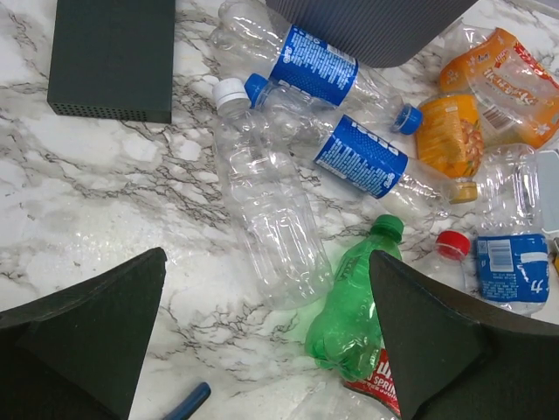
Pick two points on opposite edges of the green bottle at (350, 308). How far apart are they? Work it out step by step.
Actual size ≈ 12.3 cm
Endpoints: (337, 369), (367, 237)
Size in pixels = √((367 - 337)² + (369 - 237)²) = 135 px
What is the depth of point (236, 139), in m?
0.31
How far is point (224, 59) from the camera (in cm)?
34.5
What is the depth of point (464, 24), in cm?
40.6
